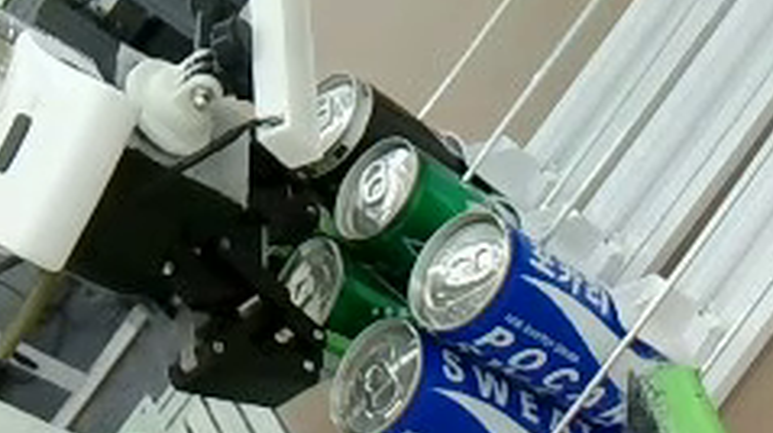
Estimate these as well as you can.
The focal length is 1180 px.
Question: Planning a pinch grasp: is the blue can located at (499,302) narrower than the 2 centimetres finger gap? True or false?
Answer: false

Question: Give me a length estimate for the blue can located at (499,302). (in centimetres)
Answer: ~8.7 centimetres

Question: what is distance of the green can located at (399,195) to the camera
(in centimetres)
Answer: ~50.7 centimetres

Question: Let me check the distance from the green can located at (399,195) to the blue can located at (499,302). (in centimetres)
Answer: ~8.8 centimetres

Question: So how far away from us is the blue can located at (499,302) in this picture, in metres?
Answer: ~0.434 metres

